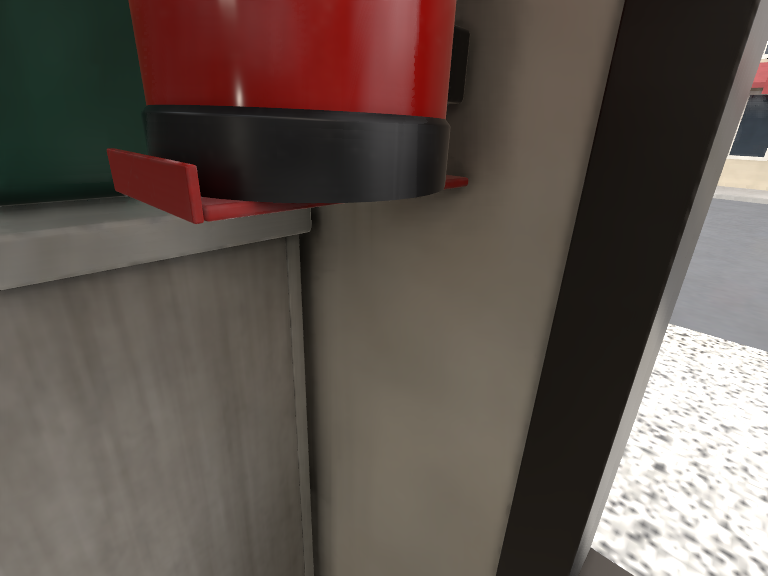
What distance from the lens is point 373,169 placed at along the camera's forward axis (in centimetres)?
15.5

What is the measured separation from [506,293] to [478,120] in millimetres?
114

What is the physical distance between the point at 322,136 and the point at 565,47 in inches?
5.96

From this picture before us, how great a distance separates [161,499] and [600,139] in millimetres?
446

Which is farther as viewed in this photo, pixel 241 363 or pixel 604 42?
pixel 241 363

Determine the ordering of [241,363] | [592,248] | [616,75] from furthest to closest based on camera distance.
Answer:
[241,363] > [592,248] > [616,75]

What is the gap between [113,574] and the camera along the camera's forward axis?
348 mm

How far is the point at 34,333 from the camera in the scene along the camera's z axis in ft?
0.85

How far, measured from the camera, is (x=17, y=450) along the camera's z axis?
0.884ft

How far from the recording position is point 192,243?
11.69 inches

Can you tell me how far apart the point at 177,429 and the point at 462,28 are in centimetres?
38.3

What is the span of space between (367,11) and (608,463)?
0.28 metres

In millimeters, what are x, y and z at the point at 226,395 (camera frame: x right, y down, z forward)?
(-153, 105, 382)

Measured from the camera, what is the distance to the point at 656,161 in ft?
0.62

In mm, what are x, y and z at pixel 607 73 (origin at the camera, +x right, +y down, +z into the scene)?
(112, -107, 197)

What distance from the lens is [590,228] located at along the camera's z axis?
0.22 meters

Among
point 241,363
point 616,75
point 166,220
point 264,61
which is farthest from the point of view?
point 241,363

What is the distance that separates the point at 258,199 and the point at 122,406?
10.32 inches

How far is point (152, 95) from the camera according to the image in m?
0.16

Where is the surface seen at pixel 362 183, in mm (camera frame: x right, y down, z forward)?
(-8, -41, 155)

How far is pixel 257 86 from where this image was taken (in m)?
0.14

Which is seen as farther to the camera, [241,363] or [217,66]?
[241,363]

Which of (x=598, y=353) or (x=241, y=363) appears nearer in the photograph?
(x=598, y=353)
